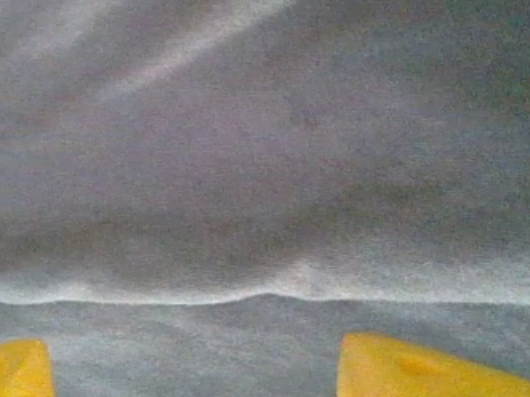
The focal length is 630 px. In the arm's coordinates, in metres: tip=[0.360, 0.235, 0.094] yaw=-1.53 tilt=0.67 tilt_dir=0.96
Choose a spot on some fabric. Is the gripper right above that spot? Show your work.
Fabric: pixel (303, 56)
Spot straight below the gripper: (359, 248)
Offset right in the picture ≈ -0.014 m
Offset up in the picture ≈ 0.049 m
Picture right, in the arm's axes = (cos(yaw), sin(yaw)) = (cos(-1.53), sin(-1.53)) = (0.041, -0.999)
Picture up, in the arm's axes = (-sin(yaw), cos(yaw)) = (0.999, 0.041)
Move = offset right × picture right + offset up × picture up = -0.014 × (0.041, -0.999) + 0.049 × (0.999, 0.041) = (0.048, 0.016) m
New position = tip + move = (0.360, 0.235) + (0.048, 0.016) = (0.408, 0.251) m
Distance to move = √(0.048² + 0.016²) = 0.051 m
Lined up (within 0.02 m)? 0.051 ≥ 0.02, so no
